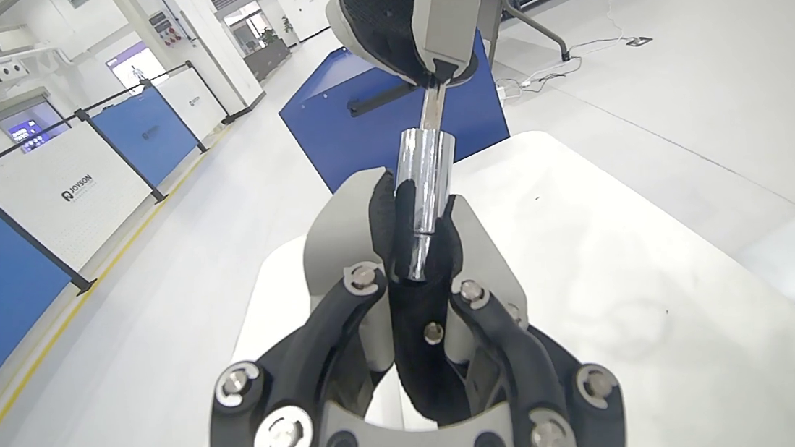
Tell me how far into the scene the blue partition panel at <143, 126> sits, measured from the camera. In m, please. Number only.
4.012
